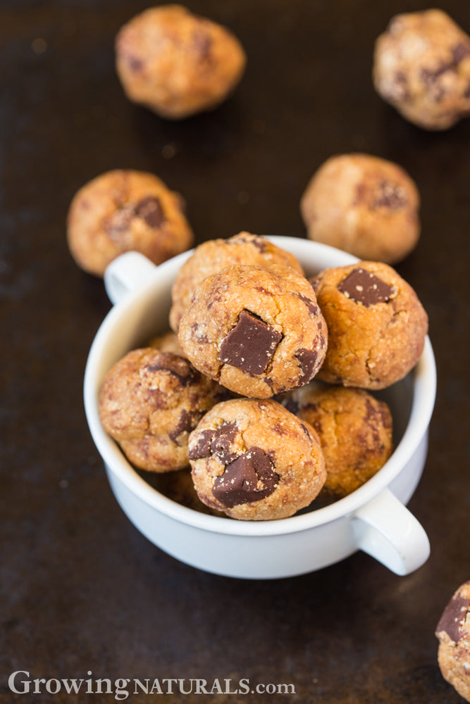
Could you tell me the width of the cookie dough ball at pixel 254,330? Spell it out.
Thirty-seven millimetres
Would the white ceramic mug go between two walls 200 millimetres apart? Write 1 for yes and 0 for no.
1
Which is further into the scene, the chocolate chunk at pixel 249,344 or the blurred background dough ball at pixel 177,61?
The blurred background dough ball
how far away is the blurred background dough ball at pixel 177,61 from the white ceramic mug at pixel 261,538
Spell it out.
One hundred ninety-five millimetres
Estimate the chocolate chunk at pixel 249,344's real width, not how big it looks in the image. Spell it out.
Thirteen millimetres
What's the grasp width for the blurred background dough ball at pixel 177,61? Spell it out.
Thirty-eight millimetres
Looking at this photo, what's the depth of the cookie dough ball at pixel 254,330? Spell it out.
Three hundred twenty-three millimetres
